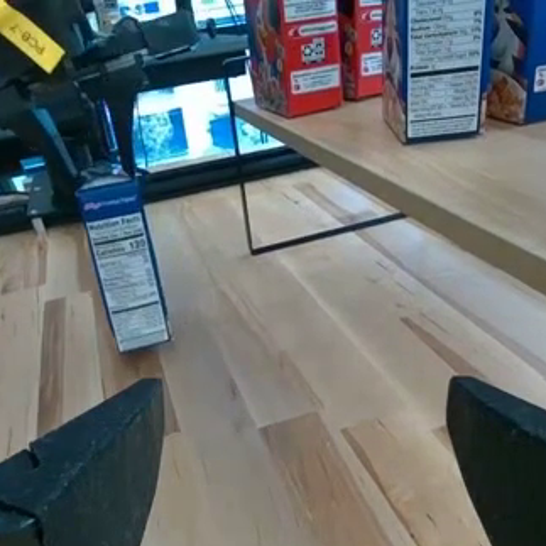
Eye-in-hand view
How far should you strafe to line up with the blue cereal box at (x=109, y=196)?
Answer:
It comes to 109 millimeters left.
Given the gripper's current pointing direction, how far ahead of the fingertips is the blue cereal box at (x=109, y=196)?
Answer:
It's 258 millimeters.
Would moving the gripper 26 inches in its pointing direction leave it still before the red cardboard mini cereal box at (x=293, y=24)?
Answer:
nope
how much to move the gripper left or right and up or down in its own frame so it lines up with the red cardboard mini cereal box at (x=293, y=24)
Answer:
You'd move 10 millimeters right and 102 millimeters up.
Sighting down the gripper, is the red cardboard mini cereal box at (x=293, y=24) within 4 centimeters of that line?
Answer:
nope
